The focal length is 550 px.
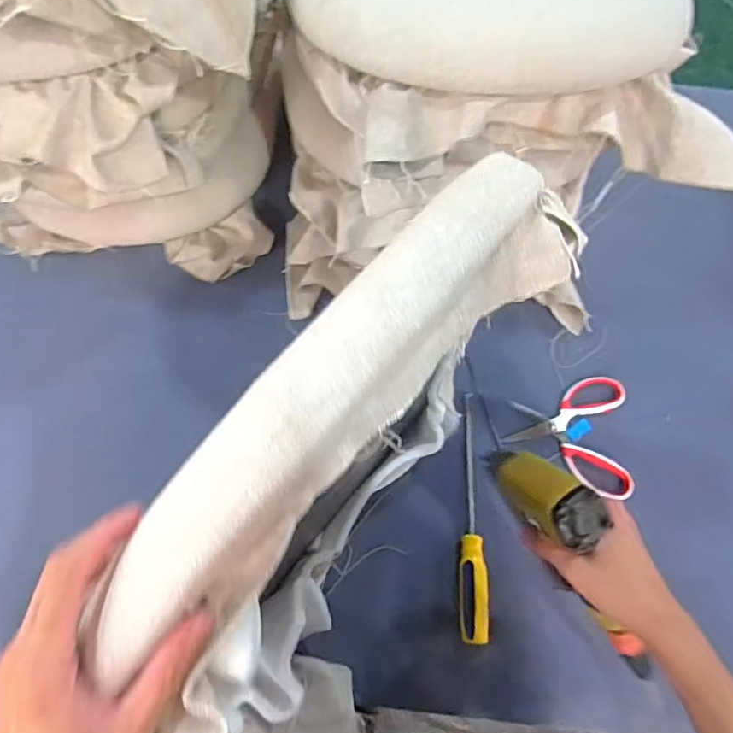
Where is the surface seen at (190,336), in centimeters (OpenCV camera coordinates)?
(-25.9, -4.6, 79.7)

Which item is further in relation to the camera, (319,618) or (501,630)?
(501,630)

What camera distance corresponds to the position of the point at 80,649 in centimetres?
26.7

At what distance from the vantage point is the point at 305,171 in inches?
29.43

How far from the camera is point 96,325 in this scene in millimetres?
784

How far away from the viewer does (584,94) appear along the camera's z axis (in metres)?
0.561

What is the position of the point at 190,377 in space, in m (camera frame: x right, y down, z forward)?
(-0.256, 0.014, 0.789)

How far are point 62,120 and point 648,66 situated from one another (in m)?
0.619

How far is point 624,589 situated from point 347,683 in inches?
12.55

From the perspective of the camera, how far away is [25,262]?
30.70 inches

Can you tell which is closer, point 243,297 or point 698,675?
point 698,675

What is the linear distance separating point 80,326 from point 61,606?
0.614 meters

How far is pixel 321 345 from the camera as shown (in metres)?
0.300

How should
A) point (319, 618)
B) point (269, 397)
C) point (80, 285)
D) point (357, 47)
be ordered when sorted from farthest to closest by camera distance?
point (80, 285)
point (319, 618)
point (357, 47)
point (269, 397)

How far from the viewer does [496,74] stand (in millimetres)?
517

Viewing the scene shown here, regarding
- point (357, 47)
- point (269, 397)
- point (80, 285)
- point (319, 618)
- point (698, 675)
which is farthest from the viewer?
point (80, 285)

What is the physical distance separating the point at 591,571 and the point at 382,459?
0.262 m

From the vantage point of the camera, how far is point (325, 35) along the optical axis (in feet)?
1.758

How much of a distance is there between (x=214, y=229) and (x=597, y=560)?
66.2 cm

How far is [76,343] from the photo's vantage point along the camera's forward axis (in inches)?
30.47

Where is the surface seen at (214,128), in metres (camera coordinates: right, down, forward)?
(-0.218, -0.339, 0.753)

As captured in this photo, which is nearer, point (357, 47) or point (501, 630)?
point (357, 47)

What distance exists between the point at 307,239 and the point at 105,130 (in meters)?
0.298
